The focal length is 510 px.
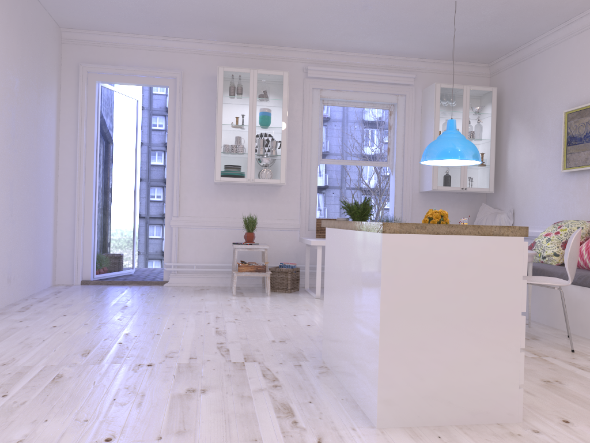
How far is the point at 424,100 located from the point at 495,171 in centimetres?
129

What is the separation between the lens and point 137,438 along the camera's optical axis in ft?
6.33

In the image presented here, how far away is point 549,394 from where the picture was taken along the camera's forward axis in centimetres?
258

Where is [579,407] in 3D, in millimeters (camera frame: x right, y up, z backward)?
(1336, -873, -2401)

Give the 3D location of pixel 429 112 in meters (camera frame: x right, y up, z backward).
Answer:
(1.67, 1.35, -6.36)

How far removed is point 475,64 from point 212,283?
14.4 feet

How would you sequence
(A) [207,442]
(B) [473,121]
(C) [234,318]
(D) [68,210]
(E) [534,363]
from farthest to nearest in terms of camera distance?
(B) [473,121] → (D) [68,210] → (C) [234,318] → (E) [534,363] → (A) [207,442]

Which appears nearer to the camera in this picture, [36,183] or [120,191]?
[36,183]

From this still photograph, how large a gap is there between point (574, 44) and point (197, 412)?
5.14 m

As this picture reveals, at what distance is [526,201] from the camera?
5.91m

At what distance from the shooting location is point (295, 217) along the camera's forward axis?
6352 millimetres

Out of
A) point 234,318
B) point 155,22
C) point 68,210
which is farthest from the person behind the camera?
point 68,210

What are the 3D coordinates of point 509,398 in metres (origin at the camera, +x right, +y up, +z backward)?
(0.92, -0.76, -2.18)

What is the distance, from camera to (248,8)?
513 cm

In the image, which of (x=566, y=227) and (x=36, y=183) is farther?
(x=36, y=183)

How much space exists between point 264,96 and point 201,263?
2.11 metres

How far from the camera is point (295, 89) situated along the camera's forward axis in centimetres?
633

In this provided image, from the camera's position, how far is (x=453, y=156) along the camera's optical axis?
4.55 meters

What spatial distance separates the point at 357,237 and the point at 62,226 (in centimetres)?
458

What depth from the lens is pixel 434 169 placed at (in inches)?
245

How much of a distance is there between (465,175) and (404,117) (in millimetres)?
1075

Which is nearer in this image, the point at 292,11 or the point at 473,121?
the point at 292,11

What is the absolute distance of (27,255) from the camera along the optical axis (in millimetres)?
4984
